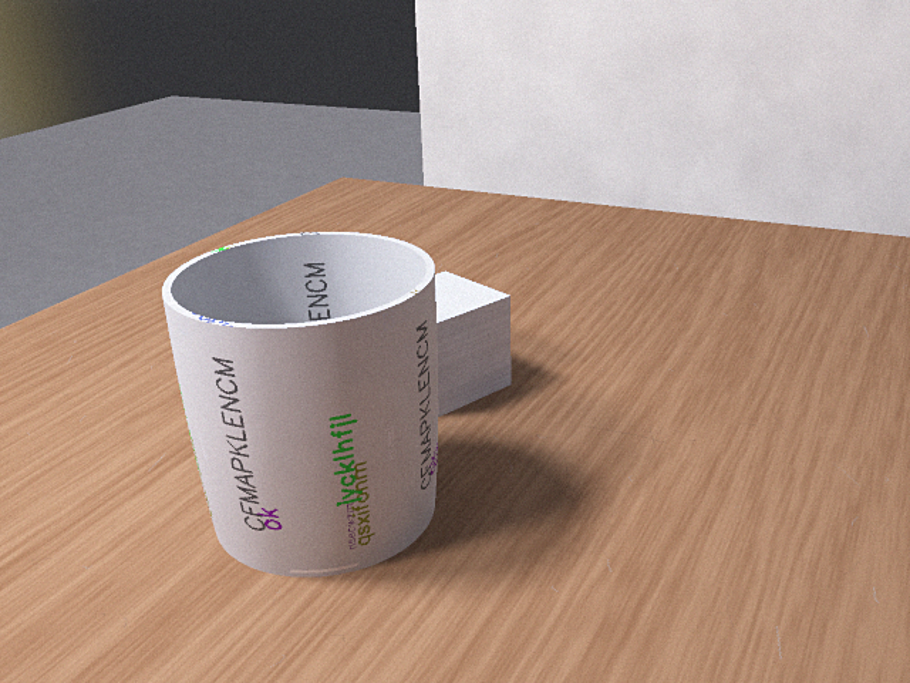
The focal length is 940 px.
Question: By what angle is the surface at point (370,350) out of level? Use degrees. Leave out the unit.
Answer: 90

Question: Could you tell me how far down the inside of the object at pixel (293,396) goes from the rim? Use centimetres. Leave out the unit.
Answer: 10.1

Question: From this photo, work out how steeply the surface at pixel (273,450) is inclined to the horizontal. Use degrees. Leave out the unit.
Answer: 88

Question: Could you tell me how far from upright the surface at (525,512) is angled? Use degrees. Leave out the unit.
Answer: 90

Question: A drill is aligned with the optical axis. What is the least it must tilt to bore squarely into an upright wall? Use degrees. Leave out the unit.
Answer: 25

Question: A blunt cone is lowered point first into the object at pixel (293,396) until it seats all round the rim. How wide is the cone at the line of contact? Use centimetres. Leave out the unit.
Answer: 9.3

